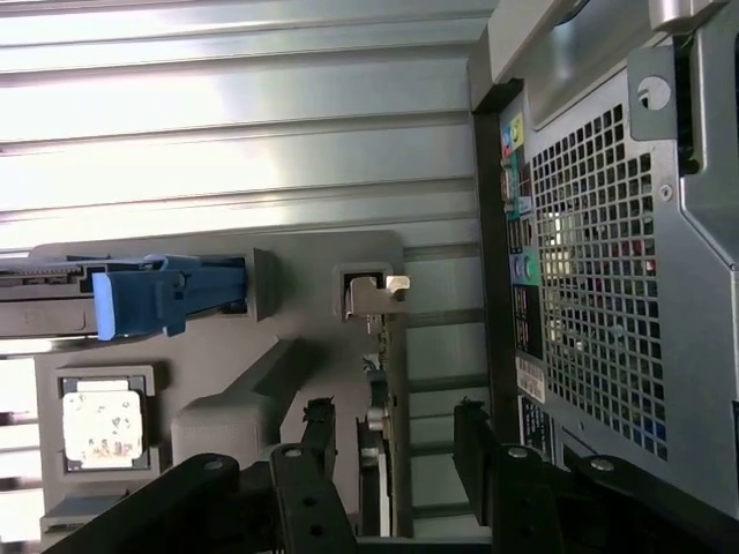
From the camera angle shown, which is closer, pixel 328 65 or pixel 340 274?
pixel 340 274

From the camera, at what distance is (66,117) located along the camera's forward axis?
265mm

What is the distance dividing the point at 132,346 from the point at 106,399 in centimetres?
3.2

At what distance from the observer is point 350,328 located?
0.875 ft

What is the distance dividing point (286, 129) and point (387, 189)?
0.225ft

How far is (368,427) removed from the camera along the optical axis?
0.206 meters

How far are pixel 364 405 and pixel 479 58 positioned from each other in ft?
0.656

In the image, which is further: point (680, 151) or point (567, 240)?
point (567, 240)

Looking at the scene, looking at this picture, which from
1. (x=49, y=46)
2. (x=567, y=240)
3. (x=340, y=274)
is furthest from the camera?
(x=49, y=46)

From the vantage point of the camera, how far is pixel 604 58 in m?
0.142

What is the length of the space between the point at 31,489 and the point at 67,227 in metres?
0.161

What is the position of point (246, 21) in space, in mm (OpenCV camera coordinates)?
(-71, -152, 262)

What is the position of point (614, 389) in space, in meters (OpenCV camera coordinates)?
(0.086, 0.037, 0.157)

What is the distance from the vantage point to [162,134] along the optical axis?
10.47 inches

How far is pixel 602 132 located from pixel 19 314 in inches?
7.04

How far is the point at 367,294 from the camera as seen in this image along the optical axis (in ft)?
0.474

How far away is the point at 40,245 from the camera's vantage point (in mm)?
265

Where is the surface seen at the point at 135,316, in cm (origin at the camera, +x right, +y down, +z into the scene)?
(-5.7, 0.8, 11.1)

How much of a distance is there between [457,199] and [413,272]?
51mm

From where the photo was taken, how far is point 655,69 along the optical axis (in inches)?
4.46

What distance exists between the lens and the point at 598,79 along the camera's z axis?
0.481ft

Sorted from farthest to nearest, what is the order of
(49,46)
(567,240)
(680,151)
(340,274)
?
(49,46), (340,274), (567,240), (680,151)
